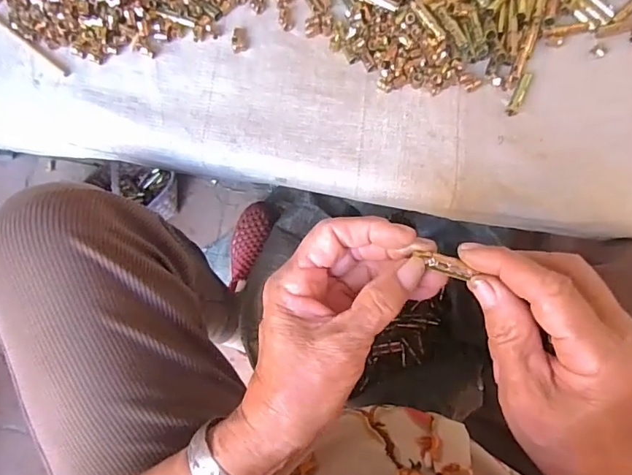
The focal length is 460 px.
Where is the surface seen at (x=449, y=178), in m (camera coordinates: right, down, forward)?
(0.105, -0.046, 0.375)

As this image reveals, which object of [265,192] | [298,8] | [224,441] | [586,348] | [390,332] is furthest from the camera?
[265,192]

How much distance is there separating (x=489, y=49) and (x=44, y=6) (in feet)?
1.244

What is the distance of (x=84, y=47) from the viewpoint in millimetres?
393

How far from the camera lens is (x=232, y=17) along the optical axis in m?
0.412

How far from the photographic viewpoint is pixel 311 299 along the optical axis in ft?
0.814

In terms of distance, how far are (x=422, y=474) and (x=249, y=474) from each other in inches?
5.02

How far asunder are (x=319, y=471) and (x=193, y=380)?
4.74 inches

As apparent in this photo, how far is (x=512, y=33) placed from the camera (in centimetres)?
40.1

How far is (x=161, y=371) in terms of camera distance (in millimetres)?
340

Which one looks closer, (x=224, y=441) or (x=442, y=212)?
(x=224, y=441)

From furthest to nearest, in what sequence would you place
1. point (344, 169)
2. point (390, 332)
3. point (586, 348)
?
1. point (390, 332)
2. point (344, 169)
3. point (586, 348)

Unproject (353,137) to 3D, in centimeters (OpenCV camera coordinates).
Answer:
(3.0, -8.1, 38.6)

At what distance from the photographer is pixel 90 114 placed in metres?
0.380

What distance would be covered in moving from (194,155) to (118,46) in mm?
117

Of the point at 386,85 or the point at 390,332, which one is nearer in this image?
the point at 386,85

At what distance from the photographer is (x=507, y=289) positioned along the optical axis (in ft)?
0.749

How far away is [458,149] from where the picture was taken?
384 millimetres

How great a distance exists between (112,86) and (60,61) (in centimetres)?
5.0

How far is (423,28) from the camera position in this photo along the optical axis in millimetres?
405

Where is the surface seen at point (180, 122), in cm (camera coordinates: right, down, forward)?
(-11.4, -9.4, 38.2)

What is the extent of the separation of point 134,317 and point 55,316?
5.2 centimetres
